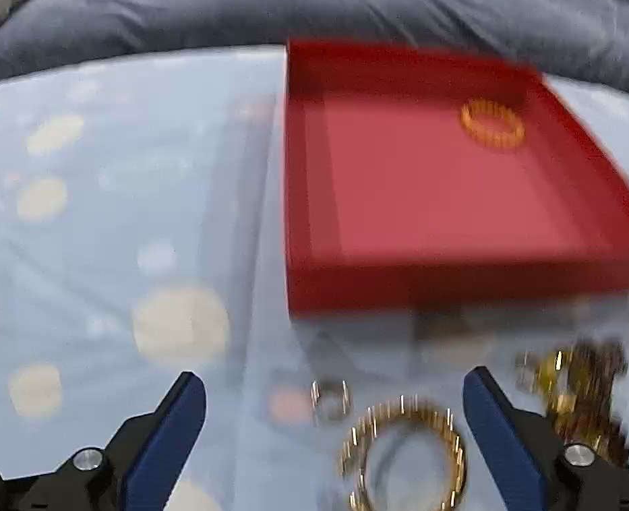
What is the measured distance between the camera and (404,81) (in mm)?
351

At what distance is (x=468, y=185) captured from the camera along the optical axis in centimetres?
28.9

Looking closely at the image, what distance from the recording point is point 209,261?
23.4 centimetres

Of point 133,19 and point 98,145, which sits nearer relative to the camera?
point 98,145

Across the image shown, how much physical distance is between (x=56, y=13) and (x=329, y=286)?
974mm

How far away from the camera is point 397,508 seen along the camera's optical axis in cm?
15.4

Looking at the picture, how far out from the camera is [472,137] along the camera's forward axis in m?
0.329

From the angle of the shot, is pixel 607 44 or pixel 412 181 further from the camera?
pixel 607 44

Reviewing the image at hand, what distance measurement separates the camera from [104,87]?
1.210 feet

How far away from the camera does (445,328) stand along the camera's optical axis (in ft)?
0.697

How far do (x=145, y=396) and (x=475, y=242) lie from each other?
21.4 cm

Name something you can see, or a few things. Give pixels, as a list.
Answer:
- small silvery ring (330, 400)
- gold bangle (404, 471)

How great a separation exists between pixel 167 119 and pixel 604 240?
0.368 meters

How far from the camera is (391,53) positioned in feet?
1.093

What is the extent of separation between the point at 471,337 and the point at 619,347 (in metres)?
0.101

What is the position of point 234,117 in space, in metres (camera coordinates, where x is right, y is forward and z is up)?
(-0.067, 0.328, 0.115)

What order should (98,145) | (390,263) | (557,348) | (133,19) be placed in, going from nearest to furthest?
1. (390,263)
2. (557,348)
3. (98,145)
4. (133,19)

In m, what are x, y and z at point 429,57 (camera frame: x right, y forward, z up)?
(0.103, 0.336, 0.180)
